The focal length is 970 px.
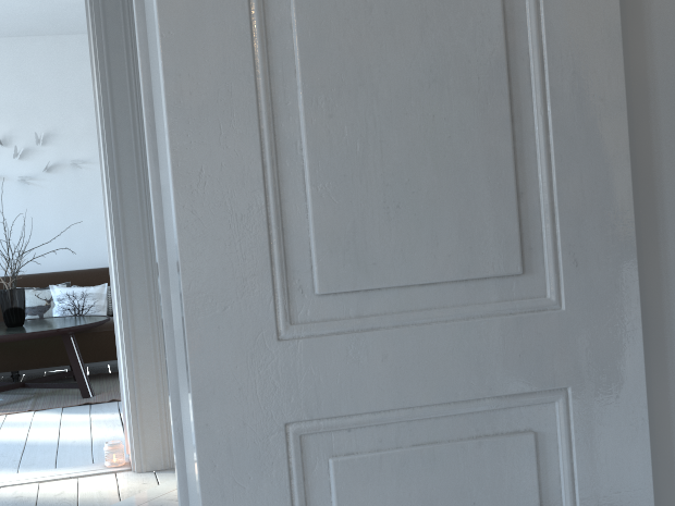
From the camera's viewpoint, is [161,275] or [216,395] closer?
[216,395]

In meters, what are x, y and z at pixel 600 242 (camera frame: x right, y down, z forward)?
(0.38, -0.02, 1.42)

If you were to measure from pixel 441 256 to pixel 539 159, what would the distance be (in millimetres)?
203

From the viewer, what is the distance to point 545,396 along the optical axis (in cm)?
140

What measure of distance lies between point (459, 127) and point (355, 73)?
0.55 feet

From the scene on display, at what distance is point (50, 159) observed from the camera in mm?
8007

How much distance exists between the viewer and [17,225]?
794 centimetres

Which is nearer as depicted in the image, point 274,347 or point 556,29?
point 274,347

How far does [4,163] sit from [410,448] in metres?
7.24

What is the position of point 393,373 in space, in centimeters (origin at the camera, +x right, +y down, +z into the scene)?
(8, 17, 134)

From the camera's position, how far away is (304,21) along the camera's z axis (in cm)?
130

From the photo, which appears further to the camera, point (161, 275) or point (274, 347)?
point (161, 275)

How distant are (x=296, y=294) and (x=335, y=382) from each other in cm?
13

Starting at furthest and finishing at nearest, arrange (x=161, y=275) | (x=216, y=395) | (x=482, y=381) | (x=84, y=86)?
(x=84, y=86) → (x=161, y=275) → (x=482, y=381) → (x=216, y=395)

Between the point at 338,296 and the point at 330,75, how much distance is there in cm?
30

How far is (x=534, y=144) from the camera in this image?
1.40 metres

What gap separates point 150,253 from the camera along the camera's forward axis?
4260 mm

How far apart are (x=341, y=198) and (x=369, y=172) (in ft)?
0.18

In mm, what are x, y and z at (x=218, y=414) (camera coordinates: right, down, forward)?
(-158, 214, 1272)

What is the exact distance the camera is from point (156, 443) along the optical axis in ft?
14.0

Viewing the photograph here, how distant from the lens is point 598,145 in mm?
1414

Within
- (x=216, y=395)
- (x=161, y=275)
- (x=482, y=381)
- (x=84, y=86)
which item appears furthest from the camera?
(x=84, y=86)

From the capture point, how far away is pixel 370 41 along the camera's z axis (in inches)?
52.1
